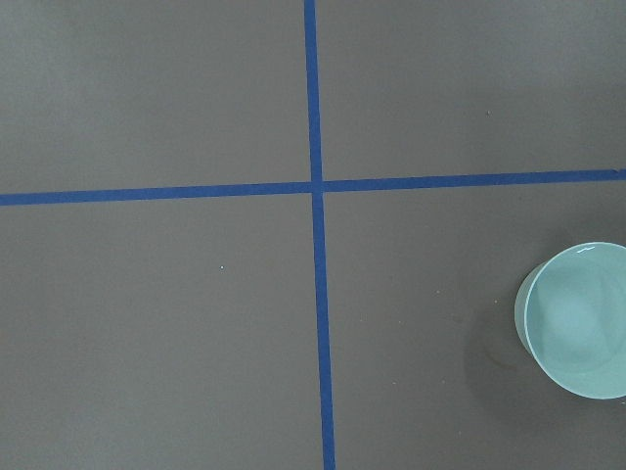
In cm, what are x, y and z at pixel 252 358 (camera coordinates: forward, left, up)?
(40.0, 5.3, -10.7)

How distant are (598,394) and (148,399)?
1.233 ft

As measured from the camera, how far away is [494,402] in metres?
0.399

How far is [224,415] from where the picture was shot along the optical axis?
39.8cm

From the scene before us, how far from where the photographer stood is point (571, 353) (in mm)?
398

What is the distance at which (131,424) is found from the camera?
0.397 metres

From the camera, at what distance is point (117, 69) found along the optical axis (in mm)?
413

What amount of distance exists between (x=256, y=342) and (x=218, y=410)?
68mm

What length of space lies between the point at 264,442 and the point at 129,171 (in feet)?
0.878

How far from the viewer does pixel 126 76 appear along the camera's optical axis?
16.24 inches

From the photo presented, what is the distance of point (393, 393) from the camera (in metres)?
0.399

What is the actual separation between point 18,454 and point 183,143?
0.310 metres

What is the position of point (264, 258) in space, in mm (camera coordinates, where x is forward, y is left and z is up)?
(405, 43, -20)

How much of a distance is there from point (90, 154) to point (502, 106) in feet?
1.229

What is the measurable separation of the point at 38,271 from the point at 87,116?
0.146 m

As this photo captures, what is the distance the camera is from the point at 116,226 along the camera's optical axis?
406 millimetres

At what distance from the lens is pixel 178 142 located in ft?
1.344

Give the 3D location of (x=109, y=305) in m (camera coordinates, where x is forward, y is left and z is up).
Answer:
(0.402, 0.181, -0.061)
